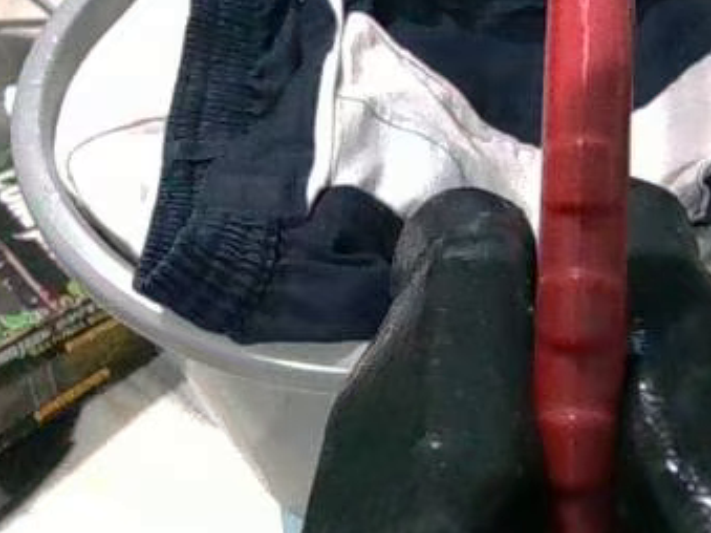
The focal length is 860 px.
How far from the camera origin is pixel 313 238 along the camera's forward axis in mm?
297

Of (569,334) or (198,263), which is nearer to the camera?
(569,334)

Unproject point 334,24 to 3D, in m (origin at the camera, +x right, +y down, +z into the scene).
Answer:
(-0.009, -0.108, 0.380)

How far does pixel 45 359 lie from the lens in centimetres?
87.0

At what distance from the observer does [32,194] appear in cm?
35.9

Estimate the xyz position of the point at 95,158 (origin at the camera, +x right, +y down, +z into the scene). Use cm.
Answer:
(-10.4, -4.5, 36.4)

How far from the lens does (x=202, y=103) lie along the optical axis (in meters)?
0.364

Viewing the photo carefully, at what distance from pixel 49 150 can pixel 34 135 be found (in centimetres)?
1.1

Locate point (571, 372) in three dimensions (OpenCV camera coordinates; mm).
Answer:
(16, 8, 62)

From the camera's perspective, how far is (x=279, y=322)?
29.5 centimetres

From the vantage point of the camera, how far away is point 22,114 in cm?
38.5

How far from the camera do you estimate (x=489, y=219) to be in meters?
0.080

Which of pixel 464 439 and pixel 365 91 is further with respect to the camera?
pixel 365 91

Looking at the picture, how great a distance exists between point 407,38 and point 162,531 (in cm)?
64.1

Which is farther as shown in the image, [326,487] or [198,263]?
[198,263]

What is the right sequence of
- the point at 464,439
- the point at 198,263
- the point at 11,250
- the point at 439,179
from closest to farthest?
the point at 464,439 < the point at 198,263 < the point at 439,179 < the point at 11,250

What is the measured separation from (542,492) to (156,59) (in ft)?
1.220

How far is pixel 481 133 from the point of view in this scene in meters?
0.383

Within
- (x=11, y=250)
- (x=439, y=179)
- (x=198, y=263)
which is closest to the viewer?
(x=198, y=263)

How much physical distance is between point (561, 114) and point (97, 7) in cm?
41.2

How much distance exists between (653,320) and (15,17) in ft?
4.554

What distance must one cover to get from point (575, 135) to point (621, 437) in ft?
0.073

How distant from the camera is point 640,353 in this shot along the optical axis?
0.064m
